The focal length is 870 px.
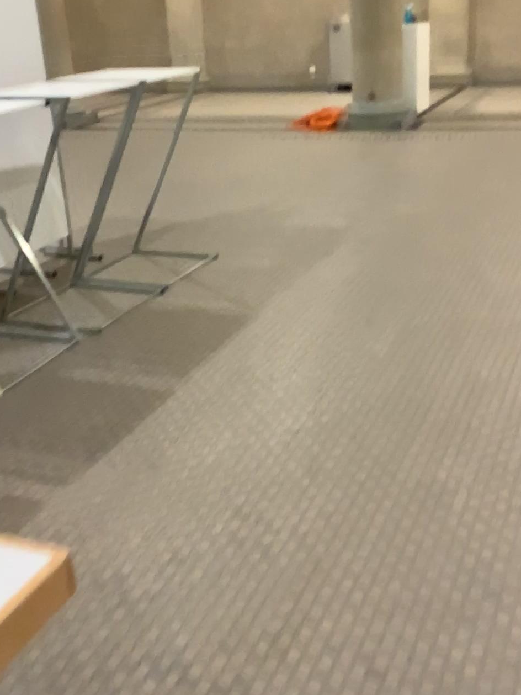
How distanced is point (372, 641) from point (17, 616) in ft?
3.85

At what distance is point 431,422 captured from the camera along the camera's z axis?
313 centimetres

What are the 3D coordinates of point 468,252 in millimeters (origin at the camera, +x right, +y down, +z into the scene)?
(1135, -517, 4716)

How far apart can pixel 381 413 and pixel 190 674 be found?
1.38m

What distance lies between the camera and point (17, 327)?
4.21m

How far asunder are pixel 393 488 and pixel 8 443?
1.37 meters

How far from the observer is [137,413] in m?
3.32

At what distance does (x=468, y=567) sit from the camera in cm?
236

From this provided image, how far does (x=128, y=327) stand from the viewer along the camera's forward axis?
4159 millimetres

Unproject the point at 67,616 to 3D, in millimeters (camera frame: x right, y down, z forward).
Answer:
(-490, 678, 2281)

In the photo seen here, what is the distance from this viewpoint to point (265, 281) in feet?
15.1

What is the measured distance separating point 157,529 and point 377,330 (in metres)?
1.69

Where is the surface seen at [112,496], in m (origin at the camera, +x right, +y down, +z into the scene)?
(-0.46, 0.46, 2.78)

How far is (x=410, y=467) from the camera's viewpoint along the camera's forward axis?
2.85 m

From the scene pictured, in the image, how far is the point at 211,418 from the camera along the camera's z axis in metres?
3.24

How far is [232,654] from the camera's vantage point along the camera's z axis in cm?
212
